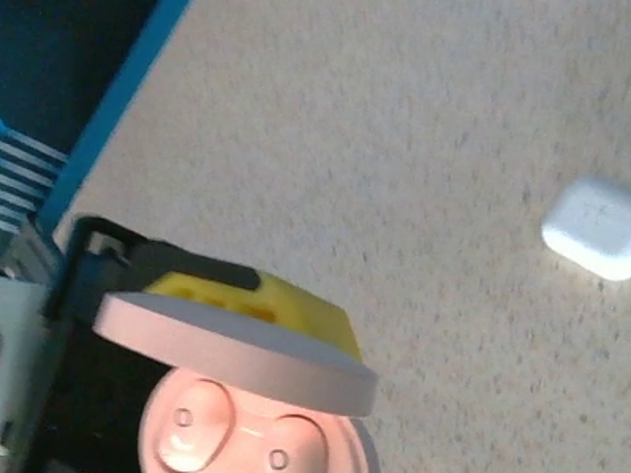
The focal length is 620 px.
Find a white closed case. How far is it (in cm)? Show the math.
Location: (604, 228)
Opposite edges: (585, 267), (624, 188)
Span in pixels = √((624 - 585)² + (267 - 188)²) = 88 px
Actual span ≈ 4.7 cm
Distance from the camera = focal length · actual span / span in pixels = 620 · 4.7 / 88 = 33.1 cm
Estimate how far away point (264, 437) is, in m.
0.133
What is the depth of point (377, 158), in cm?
46.3
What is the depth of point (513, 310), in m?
0.371
